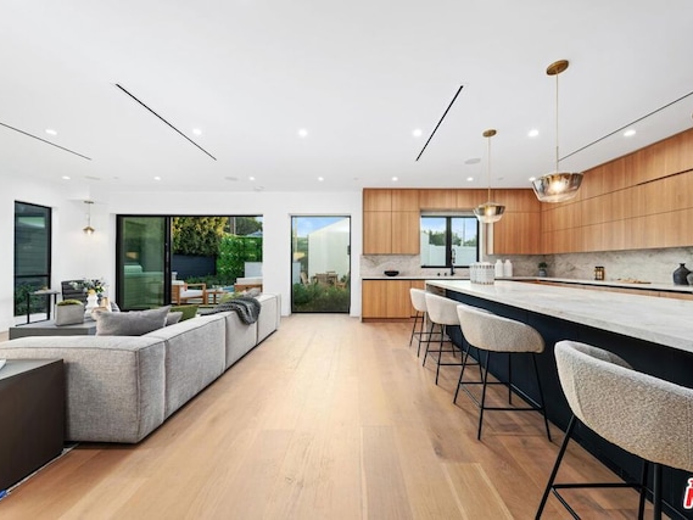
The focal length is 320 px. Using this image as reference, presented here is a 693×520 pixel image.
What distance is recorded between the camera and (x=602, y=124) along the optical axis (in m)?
3.43

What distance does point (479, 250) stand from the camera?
684 centimetres

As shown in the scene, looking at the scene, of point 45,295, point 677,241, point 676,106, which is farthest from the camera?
point 45,295

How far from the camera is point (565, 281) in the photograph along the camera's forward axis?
17.3 feet

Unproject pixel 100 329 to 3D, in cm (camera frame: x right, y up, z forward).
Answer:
(-178, -50, 234)

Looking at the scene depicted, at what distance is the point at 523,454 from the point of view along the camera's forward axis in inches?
70.7

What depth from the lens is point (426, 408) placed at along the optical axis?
2377 mm

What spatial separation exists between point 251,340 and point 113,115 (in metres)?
2.88

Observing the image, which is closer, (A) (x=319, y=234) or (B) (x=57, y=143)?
(B) (x=57, y=143)

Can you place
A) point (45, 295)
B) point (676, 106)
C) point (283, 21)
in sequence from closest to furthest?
point (283, 21), point (676, 106), point (45, 295)

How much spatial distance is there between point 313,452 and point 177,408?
3.70 feet

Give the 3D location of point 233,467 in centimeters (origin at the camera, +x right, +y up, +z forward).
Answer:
(-61, -112, 172)

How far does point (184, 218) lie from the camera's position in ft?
25.0

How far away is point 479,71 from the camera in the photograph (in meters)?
2.53

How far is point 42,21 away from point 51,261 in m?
5.78

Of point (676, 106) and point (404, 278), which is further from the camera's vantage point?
point (404, 278)

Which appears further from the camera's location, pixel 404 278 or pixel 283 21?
pixel 404 278

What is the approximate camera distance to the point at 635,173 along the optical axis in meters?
4.30

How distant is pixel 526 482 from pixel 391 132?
11.3 ft

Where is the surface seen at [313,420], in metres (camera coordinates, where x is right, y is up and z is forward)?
(-0.23, -1.12, 2.20)

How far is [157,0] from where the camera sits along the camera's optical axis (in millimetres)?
1899

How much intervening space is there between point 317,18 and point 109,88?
6.96 ft

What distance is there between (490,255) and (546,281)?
117cm
